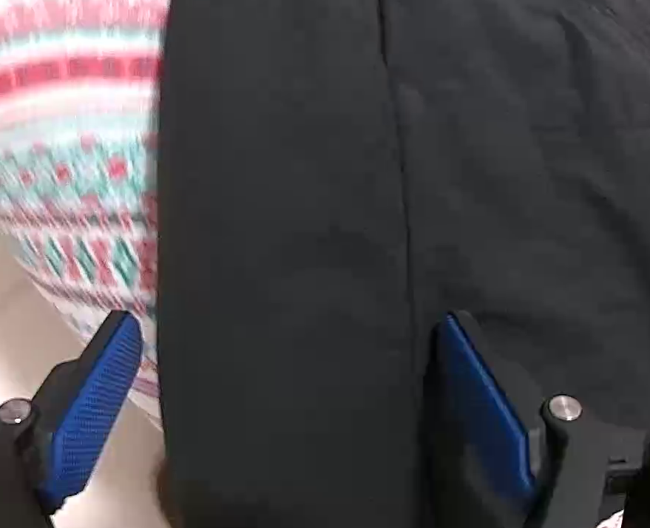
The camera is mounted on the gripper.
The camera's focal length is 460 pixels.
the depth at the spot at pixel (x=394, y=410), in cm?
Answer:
11.8 cm, roughly.
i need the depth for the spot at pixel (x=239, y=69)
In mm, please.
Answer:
Depth: 131 mm.
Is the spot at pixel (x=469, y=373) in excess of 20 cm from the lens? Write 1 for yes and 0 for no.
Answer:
0
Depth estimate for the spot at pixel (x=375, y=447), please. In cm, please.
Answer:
Somewhere near 11.3 cm.
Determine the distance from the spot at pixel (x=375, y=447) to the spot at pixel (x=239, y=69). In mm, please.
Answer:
approx 117 mm
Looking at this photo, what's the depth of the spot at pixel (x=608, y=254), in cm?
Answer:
17.7 cm, roughly.
